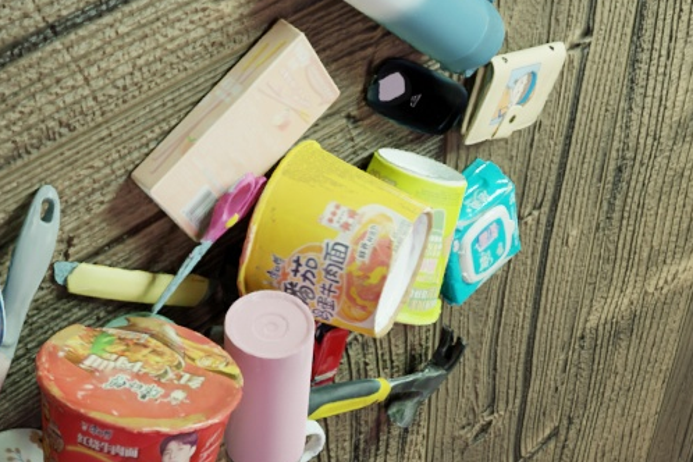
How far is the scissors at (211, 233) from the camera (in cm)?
94.0
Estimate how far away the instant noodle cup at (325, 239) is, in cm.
97.7
